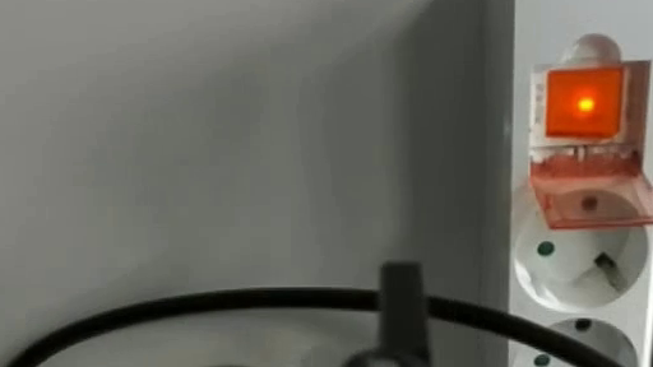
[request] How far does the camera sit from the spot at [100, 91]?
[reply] 0.303 metres
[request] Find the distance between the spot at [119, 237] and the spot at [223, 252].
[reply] 0.036 metres
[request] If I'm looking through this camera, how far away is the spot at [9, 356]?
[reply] 0.340 metres
